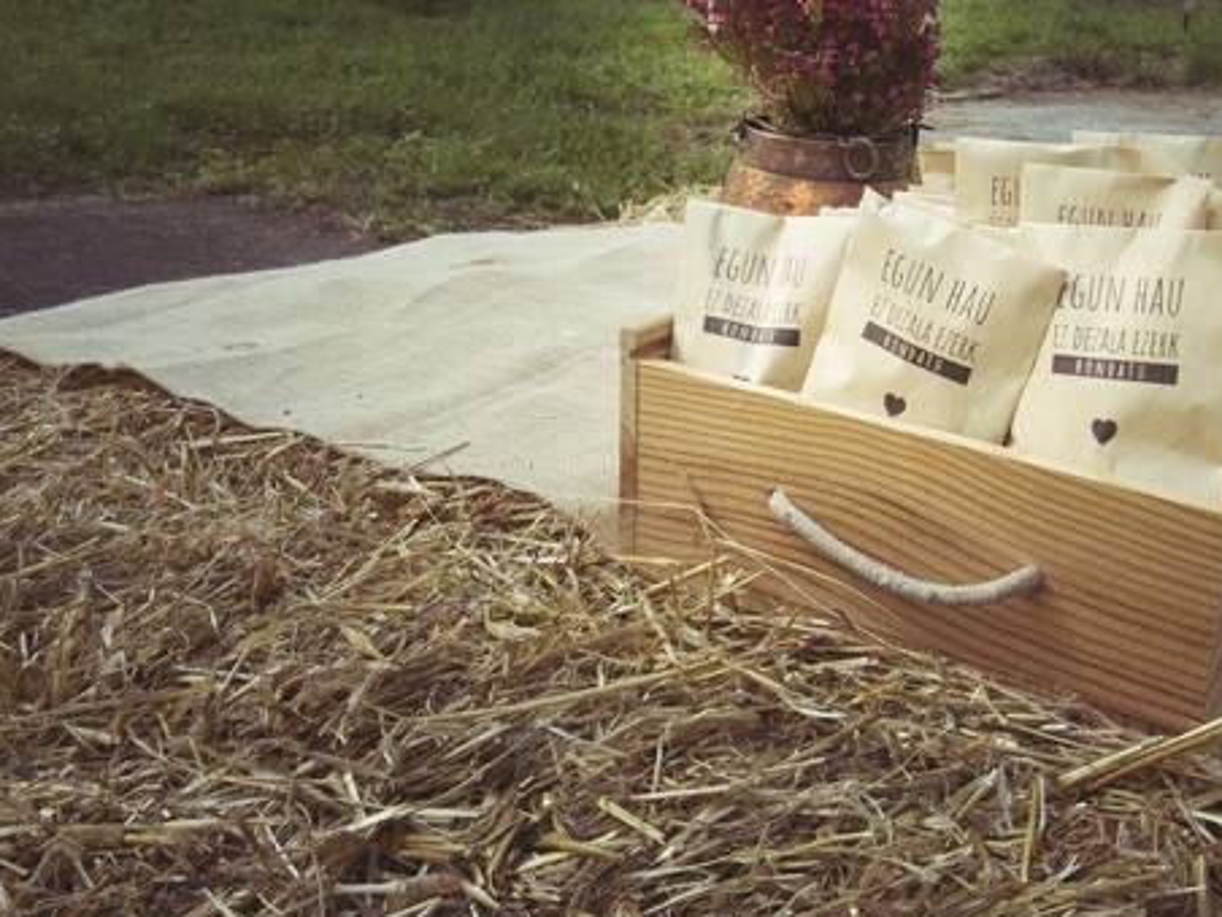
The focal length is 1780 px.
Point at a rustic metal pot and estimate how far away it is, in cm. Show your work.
Location: (815, 169)
Edges: (728, 174), (915, 160)
Span in the image = sqrt((915 - 728)**2 + (174 - 160)**2) = 188 px
Actual span ~ 15.8 cm
Depth = focal length * actual span / span in the image = 1780 * 15.8 / 188 = 149.6 cm
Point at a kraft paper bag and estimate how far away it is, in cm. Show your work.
Location: (1142, 355)
Edges: (1136, 485), (1147, 228)
Span in the image = sqrt((1147 - 1136)**2 + (485 - 228)**2) = 257 px
Actual span ~ 13.3 cm
Depth = focal length * actual span / span in the image = 1780 * 13.3 / 257 = 92.1 cm
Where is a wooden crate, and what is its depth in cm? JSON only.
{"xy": [1001, 515], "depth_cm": 94.0}
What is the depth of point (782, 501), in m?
0.998
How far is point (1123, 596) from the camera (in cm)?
90.9
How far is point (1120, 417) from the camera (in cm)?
91.8
